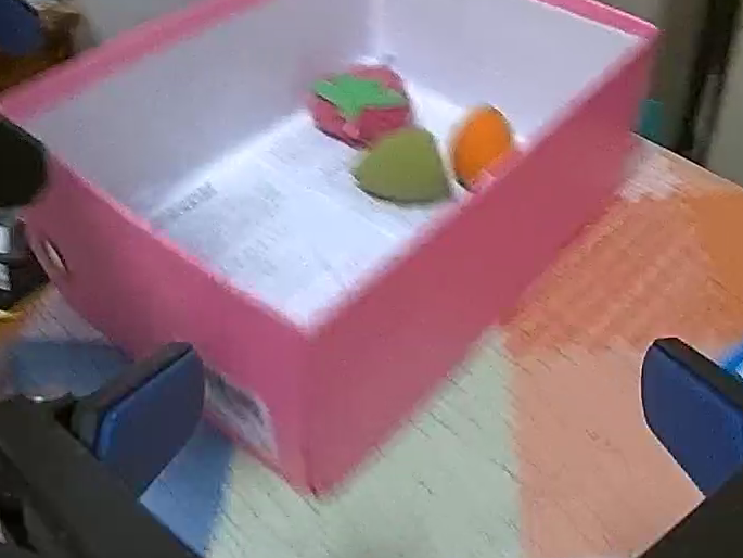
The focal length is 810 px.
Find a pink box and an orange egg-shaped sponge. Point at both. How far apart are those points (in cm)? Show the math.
Pink box: at (197, 212), depth ≈ 45.4 cm
Orange egg-shaped sponge: at (481, 143), depth ≈ 46.4 cm
Offset across the image ≈ 16.7 cm
Depth offset = 46.4 - 45.4 = 1.0 cm
Total distance = √(offset across the image² + depth offset²) = √(16.7² + 1.0²) = 16.7 cm
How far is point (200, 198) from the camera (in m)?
0.464
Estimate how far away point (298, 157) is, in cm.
50.2
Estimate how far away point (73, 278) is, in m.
0.364
